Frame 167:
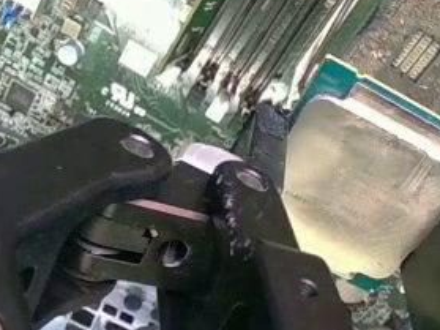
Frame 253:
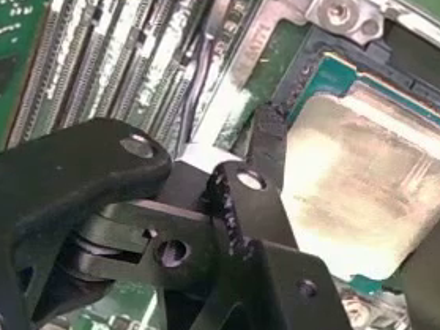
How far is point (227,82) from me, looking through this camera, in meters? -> roughly 0.147 meters
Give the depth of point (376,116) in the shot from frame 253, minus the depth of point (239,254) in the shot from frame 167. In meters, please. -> 0.040 meters
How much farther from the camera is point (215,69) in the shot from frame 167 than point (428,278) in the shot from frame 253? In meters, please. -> 0.131 meters
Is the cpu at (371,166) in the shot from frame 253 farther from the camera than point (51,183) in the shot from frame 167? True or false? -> true
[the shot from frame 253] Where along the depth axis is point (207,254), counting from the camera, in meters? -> roughly 0.105 meters
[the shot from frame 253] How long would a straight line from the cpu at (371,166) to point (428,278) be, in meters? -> roughly 0.029 meters
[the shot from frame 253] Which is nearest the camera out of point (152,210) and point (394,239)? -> point (152,210)
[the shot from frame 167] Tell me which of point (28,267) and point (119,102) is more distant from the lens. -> point (119,102)
